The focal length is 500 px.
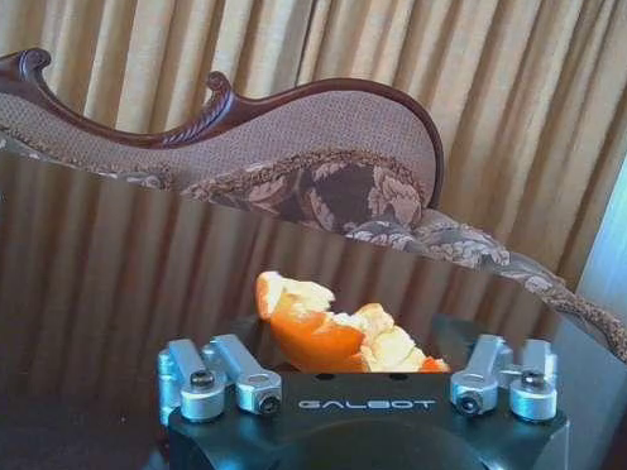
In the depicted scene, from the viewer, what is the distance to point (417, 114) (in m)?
1.618

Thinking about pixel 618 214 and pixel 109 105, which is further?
pixel 109 105

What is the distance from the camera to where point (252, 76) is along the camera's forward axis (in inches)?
79.77

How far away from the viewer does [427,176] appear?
5.333ft

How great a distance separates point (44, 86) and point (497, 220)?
1.859 m

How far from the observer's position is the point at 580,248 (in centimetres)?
230.2

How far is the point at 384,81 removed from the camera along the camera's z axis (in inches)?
81.97

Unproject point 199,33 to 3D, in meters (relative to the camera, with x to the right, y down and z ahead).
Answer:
(-0.468, -0.829, 2.003)

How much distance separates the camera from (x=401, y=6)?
202.6 centimetres

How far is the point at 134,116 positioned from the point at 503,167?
1.638 metres

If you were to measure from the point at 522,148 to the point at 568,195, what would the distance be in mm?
336

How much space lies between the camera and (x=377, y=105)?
5.185 feet

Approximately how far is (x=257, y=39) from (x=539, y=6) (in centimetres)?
121.8

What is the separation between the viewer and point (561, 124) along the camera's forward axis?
7.206ft

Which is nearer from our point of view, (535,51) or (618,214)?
(618,214)

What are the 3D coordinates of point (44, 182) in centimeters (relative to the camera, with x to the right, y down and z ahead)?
(-21.0, -4.1, 38.9)

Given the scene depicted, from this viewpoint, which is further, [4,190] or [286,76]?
[286,76]
